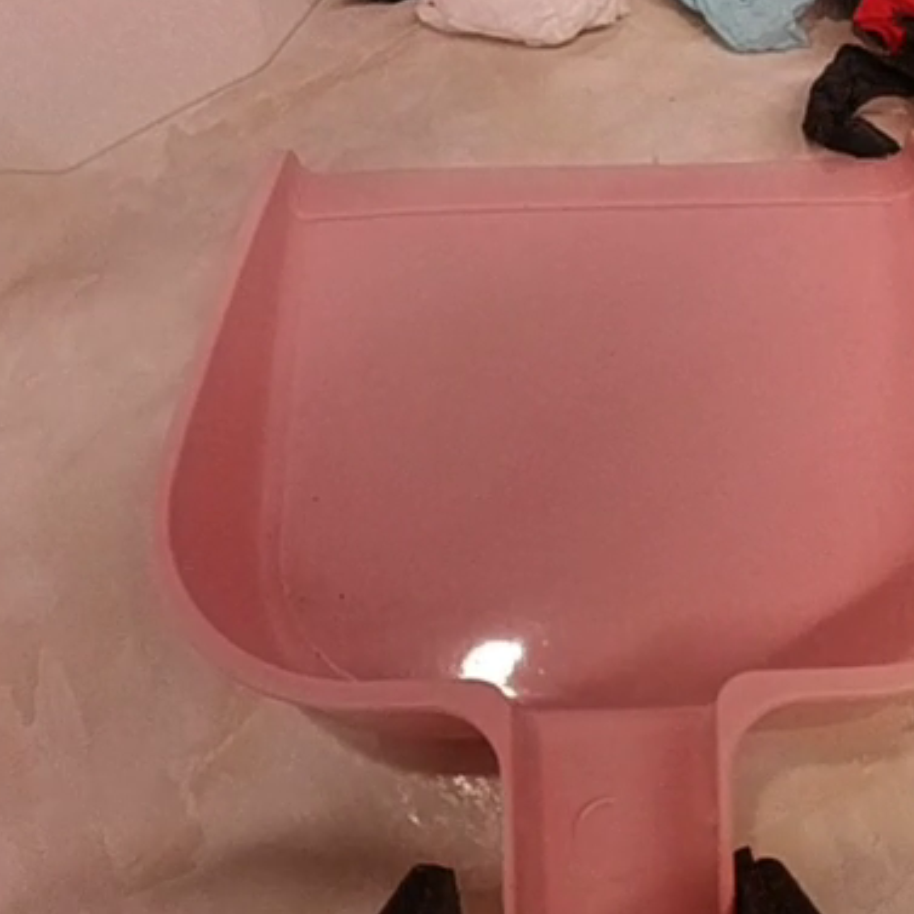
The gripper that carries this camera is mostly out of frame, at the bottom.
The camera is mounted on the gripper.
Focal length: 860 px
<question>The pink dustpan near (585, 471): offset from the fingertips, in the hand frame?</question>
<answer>0.0 inches left, 0.9 inches up and 2.7 inches forward.</answer>
